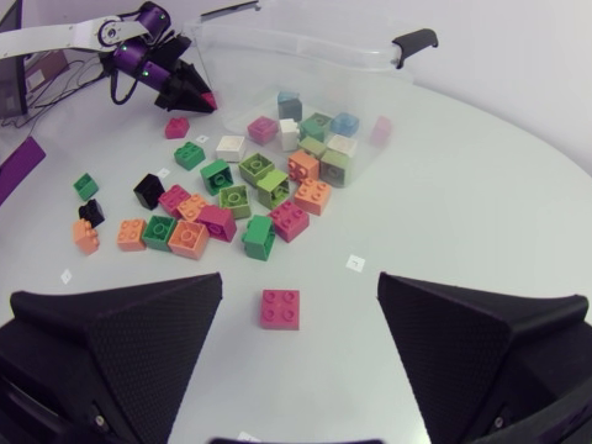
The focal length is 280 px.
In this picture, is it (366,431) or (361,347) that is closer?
(366,431)

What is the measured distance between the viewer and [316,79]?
0.228m

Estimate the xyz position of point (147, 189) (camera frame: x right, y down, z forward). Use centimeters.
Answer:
(-17.7, -3.7, 29.9)

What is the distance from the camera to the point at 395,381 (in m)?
0.199

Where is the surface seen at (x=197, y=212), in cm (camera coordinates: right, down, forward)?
(-10.6, -0.9, 29.0)

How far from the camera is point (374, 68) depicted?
0.178 m

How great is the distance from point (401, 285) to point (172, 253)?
26.0 centimetres

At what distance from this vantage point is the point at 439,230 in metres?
0.289

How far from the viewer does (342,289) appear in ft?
0.836

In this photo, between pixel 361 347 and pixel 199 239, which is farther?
pixel 199 239

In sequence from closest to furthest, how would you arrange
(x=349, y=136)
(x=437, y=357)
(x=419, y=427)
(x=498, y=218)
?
1. (x=437, y=357)
2. (x=419, y=427)
3. (x=349, y=136)
4. (x=498, y=218)

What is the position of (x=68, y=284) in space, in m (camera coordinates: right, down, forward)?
(-0.278, 0.080, 0.253)

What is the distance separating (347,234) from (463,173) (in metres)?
0.207

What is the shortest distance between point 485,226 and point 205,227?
0.325 metres

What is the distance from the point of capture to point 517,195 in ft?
1.043

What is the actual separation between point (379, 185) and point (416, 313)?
27.6 cm

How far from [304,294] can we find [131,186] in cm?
28.2

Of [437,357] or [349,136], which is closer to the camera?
[437,357]

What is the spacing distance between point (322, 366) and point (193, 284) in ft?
0.564

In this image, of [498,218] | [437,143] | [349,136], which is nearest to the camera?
[349,136]

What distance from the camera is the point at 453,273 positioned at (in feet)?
0.840

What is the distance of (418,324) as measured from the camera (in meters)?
0.073

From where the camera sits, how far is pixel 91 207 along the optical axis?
0.298m
